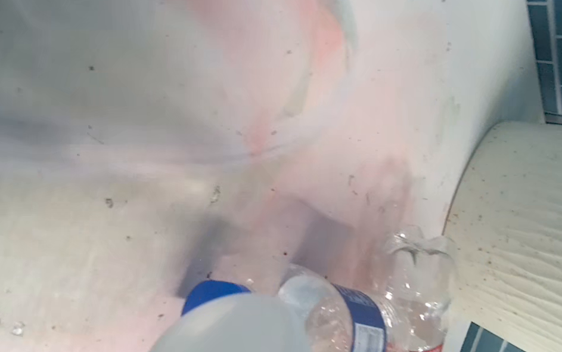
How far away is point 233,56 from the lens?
168 mm

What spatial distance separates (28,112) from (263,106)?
9.5 centimetres

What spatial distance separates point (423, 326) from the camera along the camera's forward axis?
0.273 metres

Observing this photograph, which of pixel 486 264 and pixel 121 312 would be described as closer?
pixel 121 312

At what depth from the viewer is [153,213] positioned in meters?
0.157

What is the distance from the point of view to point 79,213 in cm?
13.6

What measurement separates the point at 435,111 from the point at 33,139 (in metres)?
0.287

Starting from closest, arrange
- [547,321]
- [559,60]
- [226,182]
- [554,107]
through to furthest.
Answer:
1. [226,182]
2. [547,321]
3. [559,60]
4. [554,107]

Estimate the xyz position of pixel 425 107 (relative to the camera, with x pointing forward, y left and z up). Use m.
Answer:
(0.310, -0.110, 0.047)

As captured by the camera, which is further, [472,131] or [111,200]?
[472,131]

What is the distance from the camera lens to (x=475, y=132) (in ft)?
1.349

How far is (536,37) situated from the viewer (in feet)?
1.744

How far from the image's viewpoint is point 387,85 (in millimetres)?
263

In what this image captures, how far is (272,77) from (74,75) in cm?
8.6

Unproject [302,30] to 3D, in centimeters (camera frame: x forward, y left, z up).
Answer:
(19.5, -1.0, 6.3)

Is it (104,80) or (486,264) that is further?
(486,264)

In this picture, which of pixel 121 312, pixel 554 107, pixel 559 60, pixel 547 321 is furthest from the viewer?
pixel 554 107

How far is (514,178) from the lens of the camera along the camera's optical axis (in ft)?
1.255

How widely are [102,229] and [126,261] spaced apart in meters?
0.016

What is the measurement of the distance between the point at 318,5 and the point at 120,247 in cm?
13.7

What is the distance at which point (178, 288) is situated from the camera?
0.174 meters

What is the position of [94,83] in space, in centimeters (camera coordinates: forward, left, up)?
(13.1, 6.0, 2.7)

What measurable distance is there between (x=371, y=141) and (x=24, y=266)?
0.667ft
